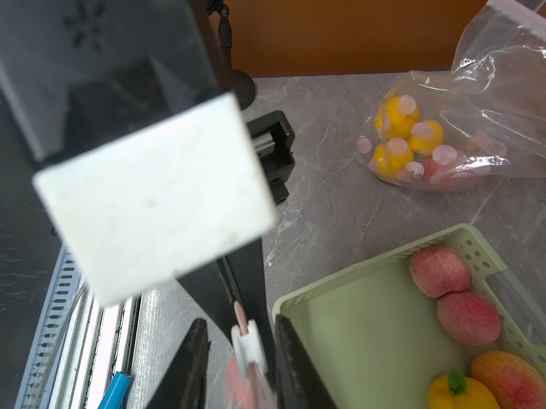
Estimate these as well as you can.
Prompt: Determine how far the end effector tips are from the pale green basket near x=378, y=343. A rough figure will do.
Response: 37 centimeters.

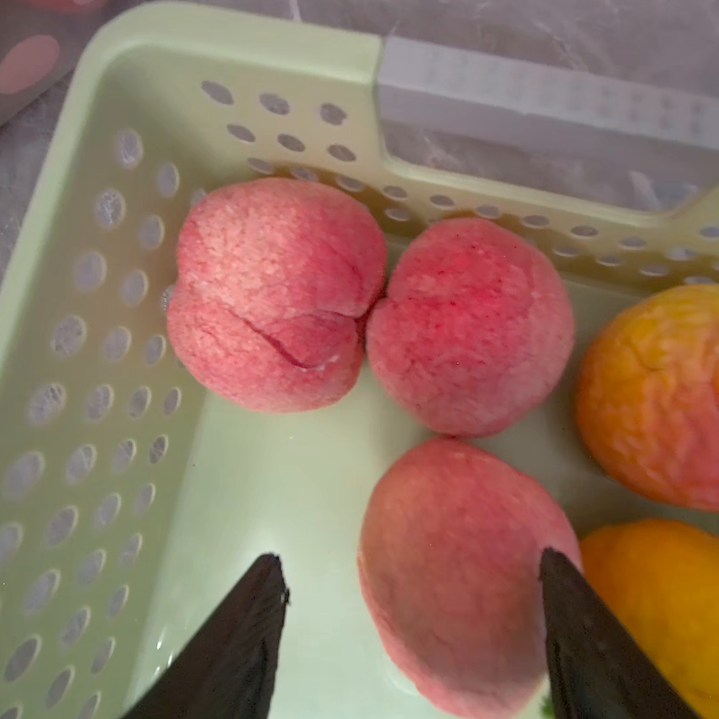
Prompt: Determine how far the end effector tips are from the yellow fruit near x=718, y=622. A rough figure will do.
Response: 7 centimeters.

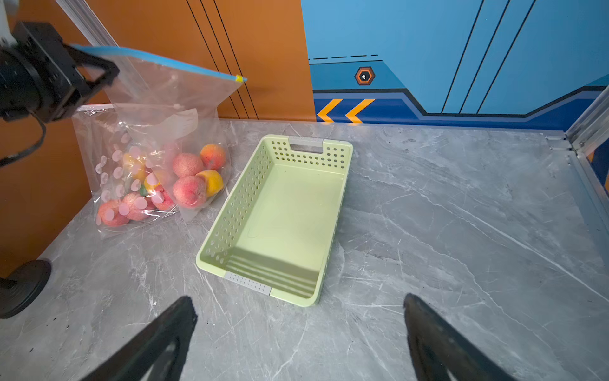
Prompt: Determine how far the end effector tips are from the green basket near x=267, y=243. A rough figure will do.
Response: 35 centimeters.

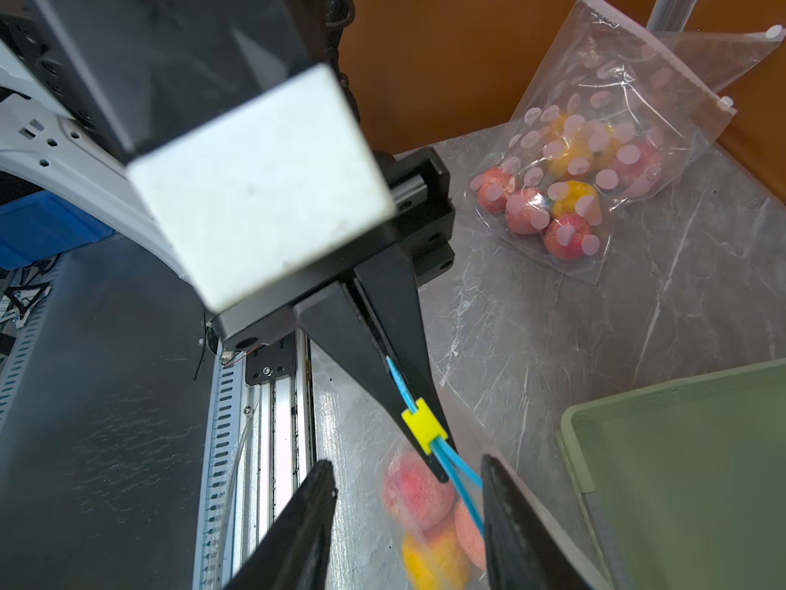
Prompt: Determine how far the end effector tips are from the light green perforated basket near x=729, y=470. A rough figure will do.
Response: 42 centimeters.

